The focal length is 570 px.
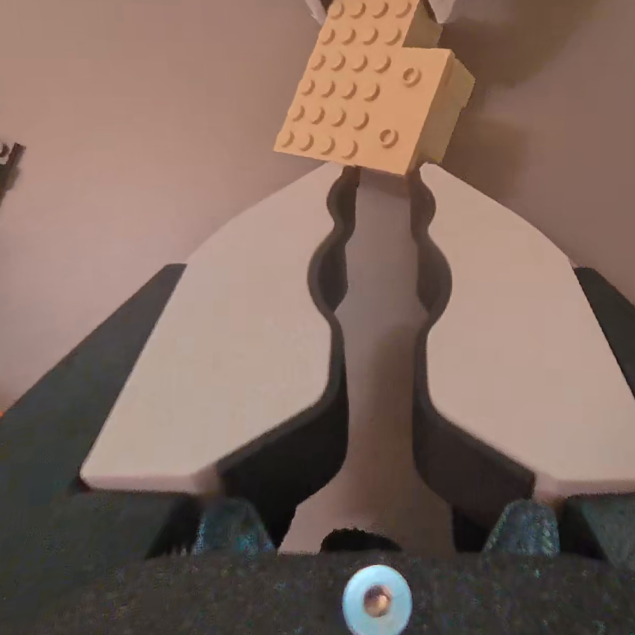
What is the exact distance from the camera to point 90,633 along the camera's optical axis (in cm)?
5.5

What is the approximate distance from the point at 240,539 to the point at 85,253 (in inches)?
6.03

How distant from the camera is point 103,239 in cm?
19.3

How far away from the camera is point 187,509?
0.068 metres

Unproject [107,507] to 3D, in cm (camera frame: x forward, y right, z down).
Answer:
(6.8, -2.1, 1.9)

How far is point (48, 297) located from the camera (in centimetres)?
19.6

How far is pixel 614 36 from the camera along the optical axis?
0.163m

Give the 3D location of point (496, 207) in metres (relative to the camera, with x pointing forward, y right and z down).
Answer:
(0.104, 0.035, -0.022)

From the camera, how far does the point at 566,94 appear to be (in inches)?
6.53

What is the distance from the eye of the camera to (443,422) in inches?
2.80

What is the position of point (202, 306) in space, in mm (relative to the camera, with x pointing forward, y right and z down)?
(89, -17, -3)

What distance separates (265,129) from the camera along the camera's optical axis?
18.4cm

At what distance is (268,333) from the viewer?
0.084 metres
